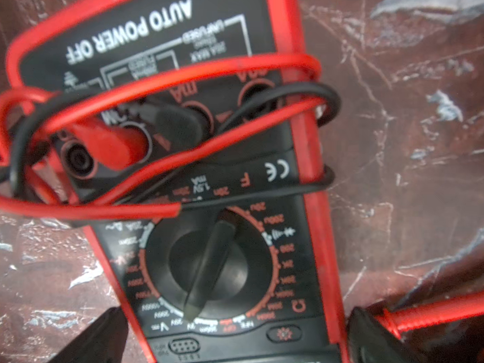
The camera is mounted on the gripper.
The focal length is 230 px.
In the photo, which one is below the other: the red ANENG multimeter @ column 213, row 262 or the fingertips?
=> the fingertips
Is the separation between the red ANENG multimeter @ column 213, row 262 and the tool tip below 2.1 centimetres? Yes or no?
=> no
